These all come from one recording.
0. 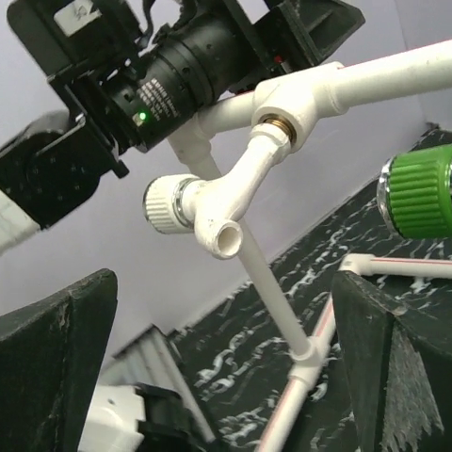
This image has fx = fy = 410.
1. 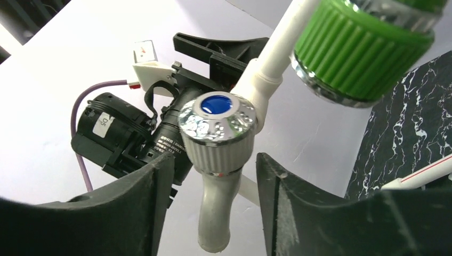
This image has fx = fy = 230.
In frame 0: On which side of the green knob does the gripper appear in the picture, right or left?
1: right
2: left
2
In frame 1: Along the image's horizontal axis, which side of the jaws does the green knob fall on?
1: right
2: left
1
